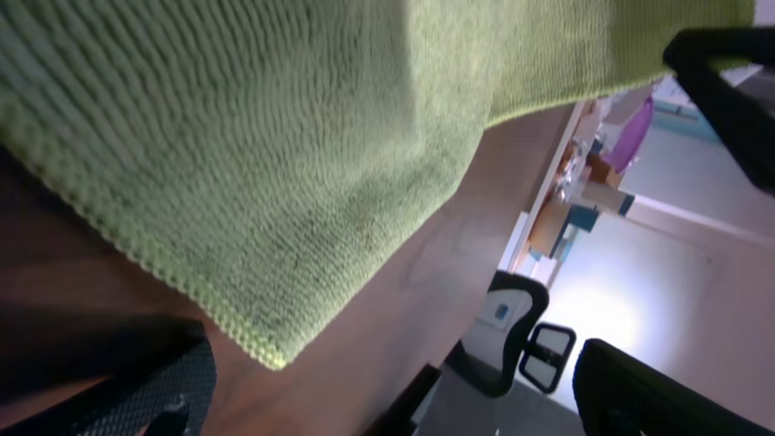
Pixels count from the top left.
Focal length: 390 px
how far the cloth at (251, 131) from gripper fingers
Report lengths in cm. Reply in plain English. The distance separating the cloth at (251, 131) from the fingertips is 6.1 cm.
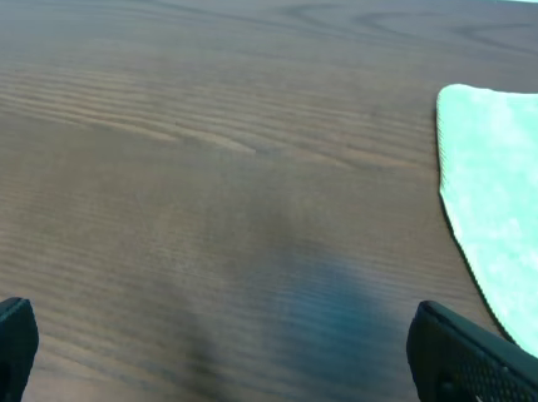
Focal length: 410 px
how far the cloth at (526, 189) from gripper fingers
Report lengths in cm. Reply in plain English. The distance separating the cloth at (526, 189) from the fingertips is 30.2 cm.
